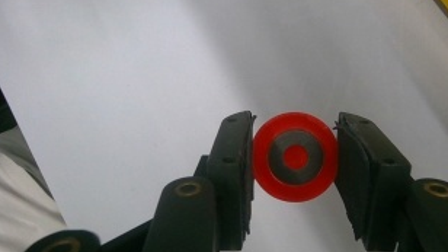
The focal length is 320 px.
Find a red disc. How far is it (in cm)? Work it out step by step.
Position in the image: (290, 121)
Edge pixels: (295, 112), (295, 201)
Span in pixels = 201 - 112 = 89 px
Real span ≈ 2.9 cm
Distance = focal length × real span / span in pixels = 320 × 2.9 / 89 = 10.4 cm
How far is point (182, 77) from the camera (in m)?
0.212
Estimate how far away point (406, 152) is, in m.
0.201
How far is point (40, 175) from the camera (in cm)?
29.7
